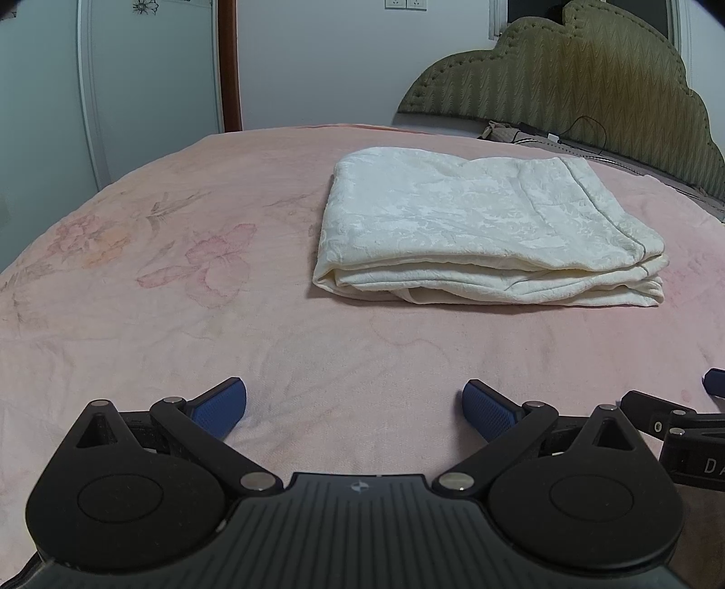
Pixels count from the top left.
> What is the distance between the camera and the spot at pixel (203, 92), in cm?
116.3 centimetres
> What's the depth to the spot at pixel (246, 266), in cm?
21.2 centimetres
> depth from camera for the spot at pixel (236, 474)
Report lengths in cm.
6.2 centimetres
> From where this photo was taken, how far away is the spot at pixel (499, 172), in cm?
31.4 centimetres
> What's the distance between the spot at pixel (384, 193) and the spot at pixel (203, 92), in cm?
143.7 centimetres
> Need depth of the spot at pixel (419, 37) from the camera. Report lengths in cm.
111.9 centimetres
> How far away does the spot at pixel (490, 45) sit from the point where this was shot, in cm?
108.1 centimetres
